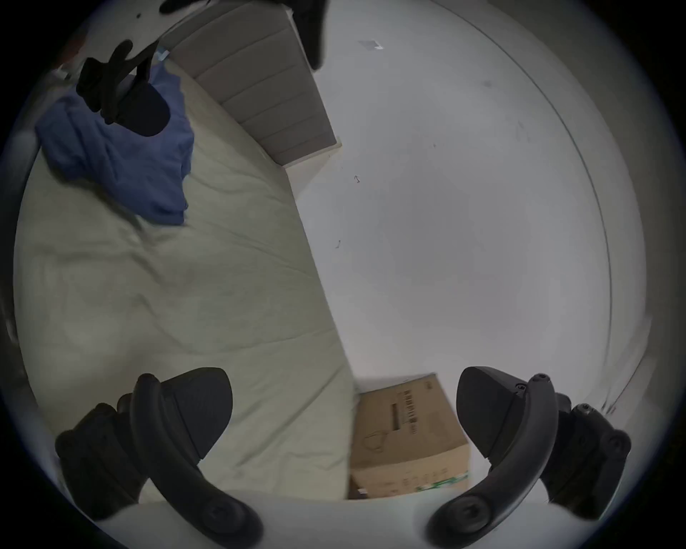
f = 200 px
Depth to pixel (x=196, y=334), please. (Unit: mm) Write numbers in words.
Answer:
Two hundred seventy-three millimetres.
Depth to pixel (x=238, y=435), please. (Unit: mm) Write numbers in words.
Answer:
Two hundred forty-seven millimetres.
Depth to pixel (x=351, y=260), please. (Unit: mm) Write numbers in words.
Answer:
One thousand one hundred sixteen millimetres.
Depth to pixel (x=449, y=391), please. (Unit: mm) Write numbers in words.
Answer:
One thousand sixty-three millimetres.
